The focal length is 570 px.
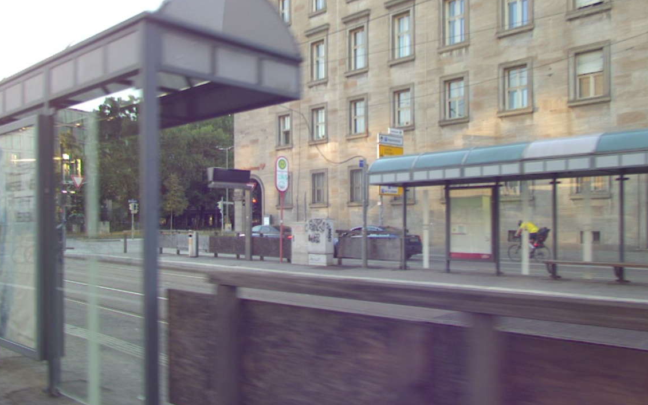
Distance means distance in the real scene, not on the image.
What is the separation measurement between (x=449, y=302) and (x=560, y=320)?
239cm

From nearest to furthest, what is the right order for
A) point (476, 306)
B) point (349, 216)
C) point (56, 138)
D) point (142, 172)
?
point (142, 172) → point (56, 138) → point (476, 306) → point (349, 216)

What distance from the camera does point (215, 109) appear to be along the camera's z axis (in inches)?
200

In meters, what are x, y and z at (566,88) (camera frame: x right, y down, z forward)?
(10.93, -5.00, 26.71)

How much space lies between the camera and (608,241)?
2547cm

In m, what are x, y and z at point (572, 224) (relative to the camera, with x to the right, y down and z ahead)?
(11.11, 0.99, 26.43)

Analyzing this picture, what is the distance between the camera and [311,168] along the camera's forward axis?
38.1 metres

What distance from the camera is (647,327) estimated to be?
8456mm

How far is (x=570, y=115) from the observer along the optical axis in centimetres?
2661

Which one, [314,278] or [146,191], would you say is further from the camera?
[314,278]

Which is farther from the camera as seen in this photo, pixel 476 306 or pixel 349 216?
pixel 349 216

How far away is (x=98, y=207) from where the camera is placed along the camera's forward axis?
3.79 metres

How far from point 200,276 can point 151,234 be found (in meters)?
13.7

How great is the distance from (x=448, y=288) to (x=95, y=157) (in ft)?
30.8

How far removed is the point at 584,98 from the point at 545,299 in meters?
19.0

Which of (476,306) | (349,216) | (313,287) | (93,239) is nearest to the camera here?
(93,239)

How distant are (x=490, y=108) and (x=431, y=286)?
19073 mm

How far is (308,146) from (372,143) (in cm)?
867

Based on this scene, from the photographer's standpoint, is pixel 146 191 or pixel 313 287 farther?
pixel 313 287

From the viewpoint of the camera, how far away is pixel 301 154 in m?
38.7

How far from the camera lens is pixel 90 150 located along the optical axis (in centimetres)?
382

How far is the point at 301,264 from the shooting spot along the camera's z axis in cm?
1847

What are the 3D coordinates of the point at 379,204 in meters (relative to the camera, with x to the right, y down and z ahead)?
(3.25, 0.10, 34.04)
